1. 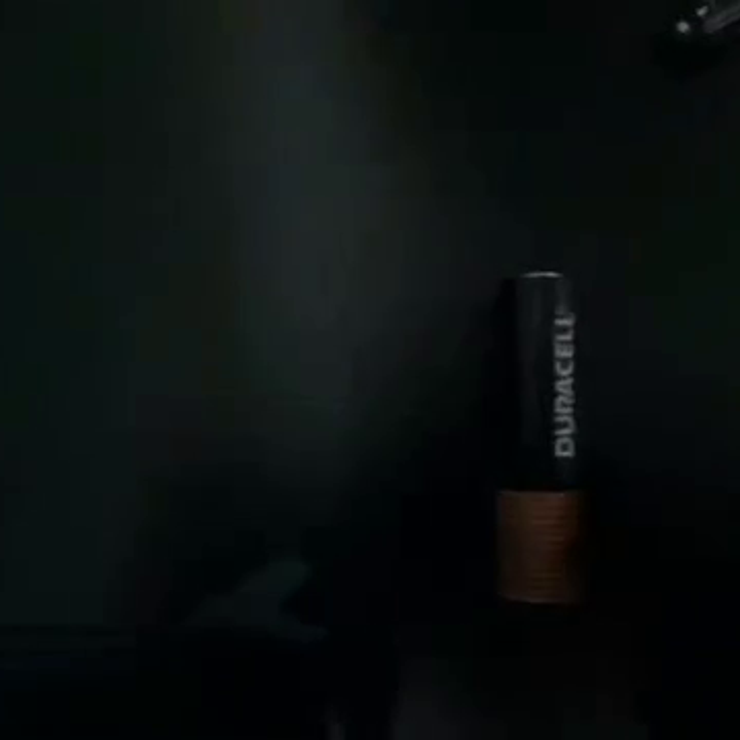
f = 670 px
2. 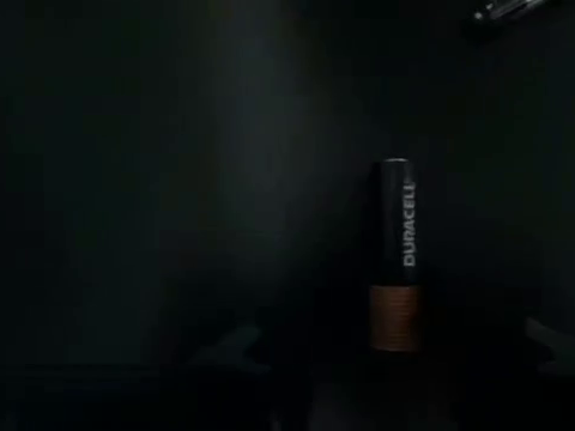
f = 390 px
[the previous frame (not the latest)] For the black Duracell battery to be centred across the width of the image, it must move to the left.
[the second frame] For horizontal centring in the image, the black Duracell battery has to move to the left.
